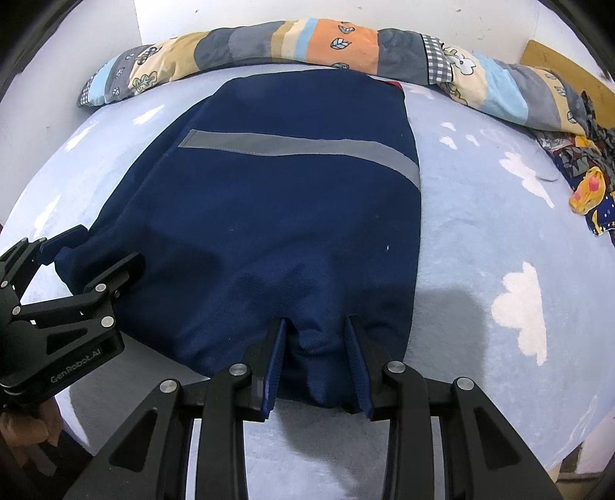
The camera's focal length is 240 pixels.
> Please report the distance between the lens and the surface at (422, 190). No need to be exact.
0.21 meters.
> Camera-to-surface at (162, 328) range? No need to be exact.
0.12 meters.
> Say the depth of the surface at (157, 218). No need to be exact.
0.14 meters.
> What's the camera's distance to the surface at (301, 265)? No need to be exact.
0.11 meters.
